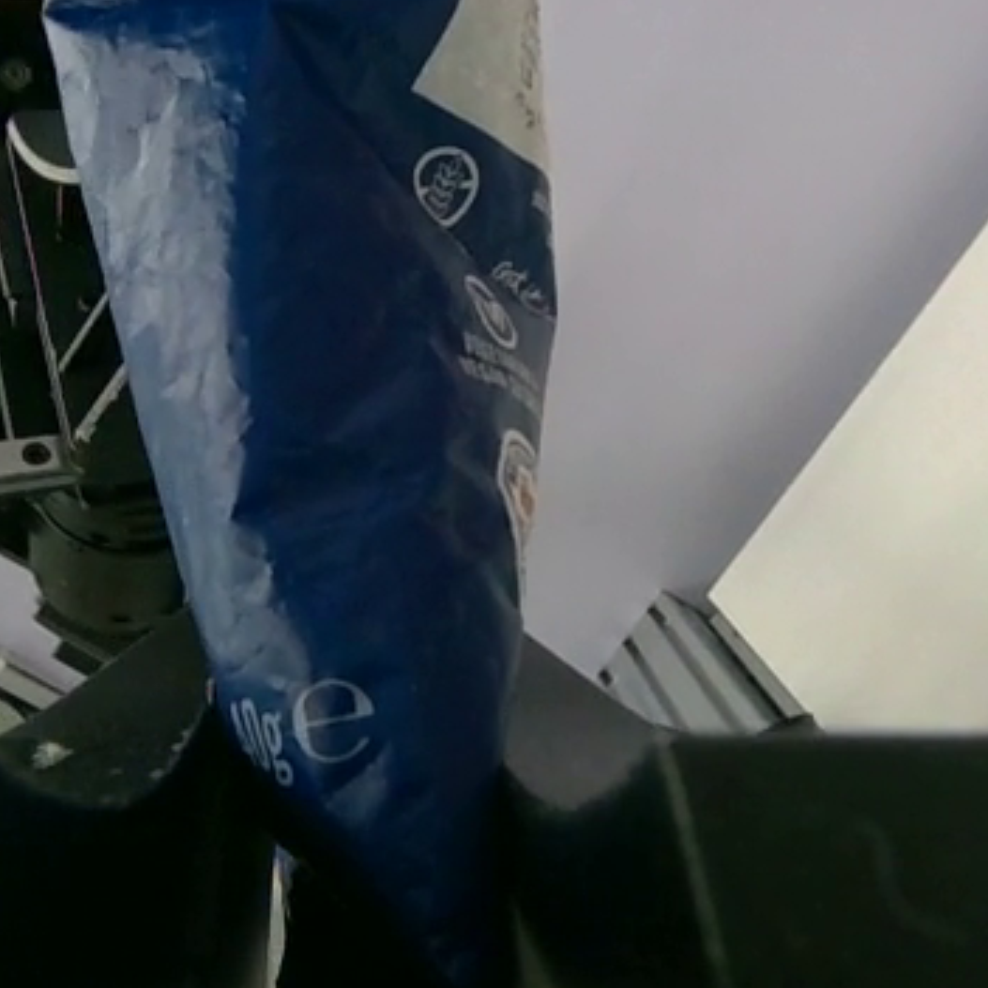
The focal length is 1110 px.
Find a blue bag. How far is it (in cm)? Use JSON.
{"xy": [294, 35], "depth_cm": 7.9}
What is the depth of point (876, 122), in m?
0.709
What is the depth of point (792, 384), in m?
0.751
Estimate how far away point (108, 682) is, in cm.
9.2
